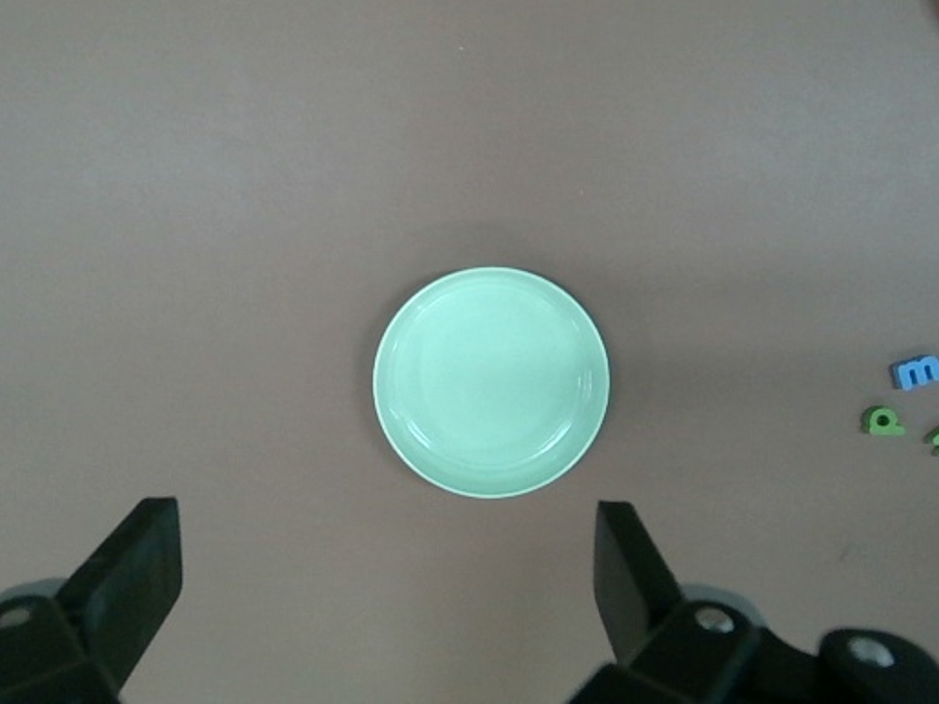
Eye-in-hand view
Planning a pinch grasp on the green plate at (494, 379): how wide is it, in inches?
7.9 in
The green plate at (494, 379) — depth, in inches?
24.4 in
